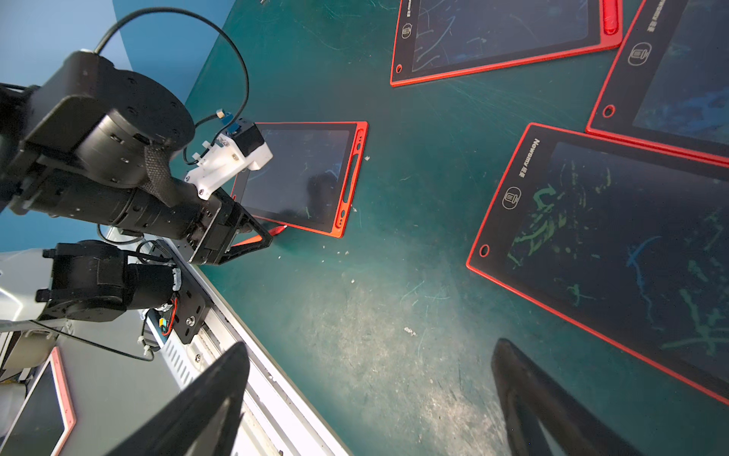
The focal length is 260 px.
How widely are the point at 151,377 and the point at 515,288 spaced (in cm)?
53.5

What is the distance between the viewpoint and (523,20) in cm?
27.6

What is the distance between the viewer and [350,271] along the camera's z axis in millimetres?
299

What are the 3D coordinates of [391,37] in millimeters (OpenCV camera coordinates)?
(37, -227, 351)

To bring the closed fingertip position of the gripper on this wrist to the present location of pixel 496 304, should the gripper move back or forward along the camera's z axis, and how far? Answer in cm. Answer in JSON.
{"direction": "forward", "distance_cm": 13.5}

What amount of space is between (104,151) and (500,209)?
32.4 centimetres

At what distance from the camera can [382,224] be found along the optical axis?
29.5 cm

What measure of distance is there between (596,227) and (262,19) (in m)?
0.615

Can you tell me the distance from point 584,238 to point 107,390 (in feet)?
2.392

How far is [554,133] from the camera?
23.9cm

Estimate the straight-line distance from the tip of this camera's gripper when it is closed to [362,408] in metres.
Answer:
0.210

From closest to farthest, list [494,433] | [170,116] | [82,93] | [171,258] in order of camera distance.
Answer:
1. [82,93]
2. [170,116]
3. [494,433]
4. [171,258]

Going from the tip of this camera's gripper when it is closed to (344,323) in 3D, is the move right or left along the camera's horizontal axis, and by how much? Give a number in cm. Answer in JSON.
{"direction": "left", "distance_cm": 2.7}

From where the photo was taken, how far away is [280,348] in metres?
0.316

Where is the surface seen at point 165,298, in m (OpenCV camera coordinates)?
(-0.309, 0.120, 0.397)

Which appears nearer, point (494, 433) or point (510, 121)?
point (494, 433)

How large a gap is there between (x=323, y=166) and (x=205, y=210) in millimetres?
151

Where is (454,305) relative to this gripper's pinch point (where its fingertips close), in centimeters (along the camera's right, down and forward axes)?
(8.1, 2.9, 14.9)

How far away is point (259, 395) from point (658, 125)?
0.471 m

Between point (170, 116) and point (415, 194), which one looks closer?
point (170, 116)

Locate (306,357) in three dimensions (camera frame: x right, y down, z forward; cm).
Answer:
(-6.7, 15.4, 29.8)

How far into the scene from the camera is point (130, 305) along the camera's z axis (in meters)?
0.362

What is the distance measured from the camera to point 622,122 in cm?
21.9

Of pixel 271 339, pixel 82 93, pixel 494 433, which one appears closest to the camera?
pixel 82 93

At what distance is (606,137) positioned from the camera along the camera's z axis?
0.730ft

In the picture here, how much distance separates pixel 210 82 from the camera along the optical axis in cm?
53.8
